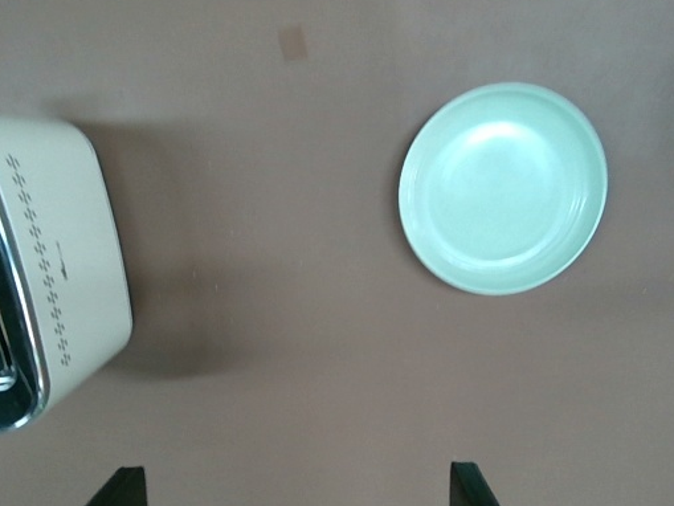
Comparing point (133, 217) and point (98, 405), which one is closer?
point (133, 217)

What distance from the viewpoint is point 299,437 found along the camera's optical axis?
22.76 inches

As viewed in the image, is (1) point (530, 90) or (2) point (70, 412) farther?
(2) point (70, 412)

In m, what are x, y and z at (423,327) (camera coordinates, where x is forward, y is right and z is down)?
(0.549, 0.092, 0.081)

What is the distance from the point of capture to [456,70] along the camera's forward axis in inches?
19.70

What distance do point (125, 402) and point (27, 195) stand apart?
28.4 centimetres

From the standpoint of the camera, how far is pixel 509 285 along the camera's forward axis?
20.51 inches

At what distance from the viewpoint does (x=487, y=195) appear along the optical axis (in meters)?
0.514

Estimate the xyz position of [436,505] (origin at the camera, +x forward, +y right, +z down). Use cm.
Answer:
(58.9, 11.7, 29.8)

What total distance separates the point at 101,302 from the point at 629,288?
52.8cm

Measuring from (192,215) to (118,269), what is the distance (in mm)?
92

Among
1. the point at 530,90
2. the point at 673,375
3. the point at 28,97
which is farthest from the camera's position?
the point at 673,375

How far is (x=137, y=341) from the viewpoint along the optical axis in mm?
561

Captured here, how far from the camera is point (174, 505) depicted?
0.600 metres

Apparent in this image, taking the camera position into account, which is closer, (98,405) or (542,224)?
(542,224)

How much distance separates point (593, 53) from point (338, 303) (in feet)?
1.137

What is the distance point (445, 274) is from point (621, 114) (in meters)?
0.229

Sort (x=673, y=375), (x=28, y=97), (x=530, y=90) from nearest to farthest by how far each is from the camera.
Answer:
(x=530, y=90)
(x=28, y=97)
(x=673, y=375)

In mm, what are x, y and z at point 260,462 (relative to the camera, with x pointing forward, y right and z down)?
(586, -90, 245)

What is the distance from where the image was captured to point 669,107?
1.644 ft

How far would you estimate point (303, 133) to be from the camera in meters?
0.515

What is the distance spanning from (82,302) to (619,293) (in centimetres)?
52.5

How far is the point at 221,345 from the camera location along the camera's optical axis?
55.9 centimetres
